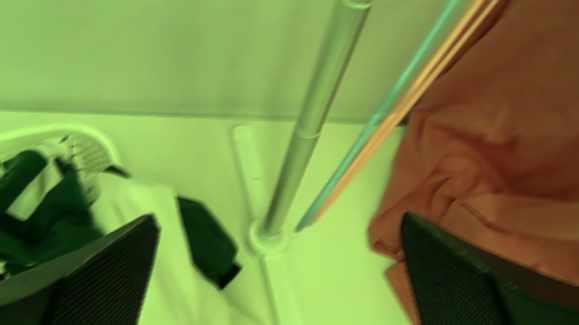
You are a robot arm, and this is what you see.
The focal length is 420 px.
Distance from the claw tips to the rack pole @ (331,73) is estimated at seventeen centimetres.
